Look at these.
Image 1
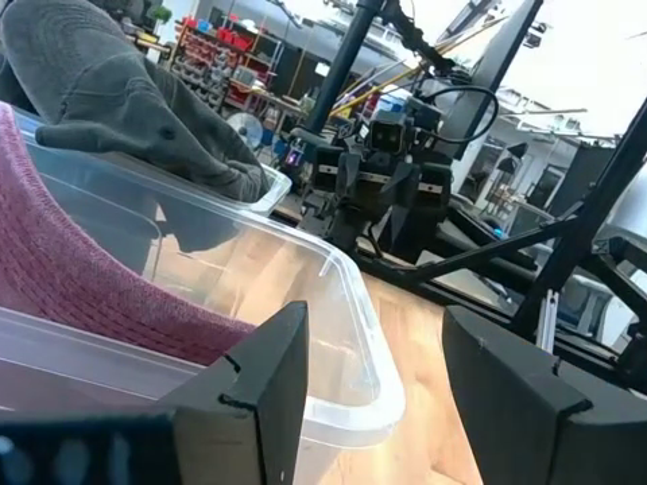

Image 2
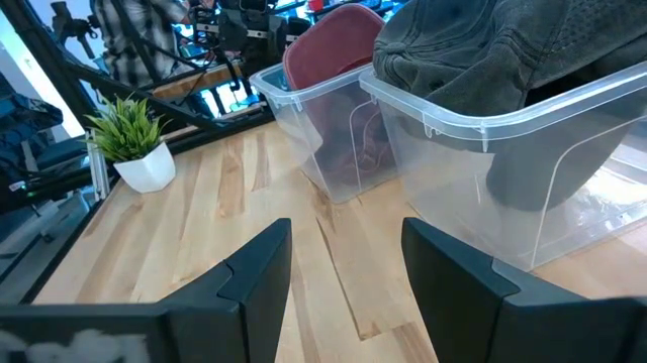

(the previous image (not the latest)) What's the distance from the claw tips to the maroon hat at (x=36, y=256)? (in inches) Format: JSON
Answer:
{"result_in": 4.7}
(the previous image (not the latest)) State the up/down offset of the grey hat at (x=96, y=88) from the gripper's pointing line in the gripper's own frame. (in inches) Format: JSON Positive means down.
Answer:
{"down_in": -2.2}
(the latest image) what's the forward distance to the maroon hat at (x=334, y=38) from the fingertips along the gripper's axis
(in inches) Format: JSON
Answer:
{"result_in": 15.8}
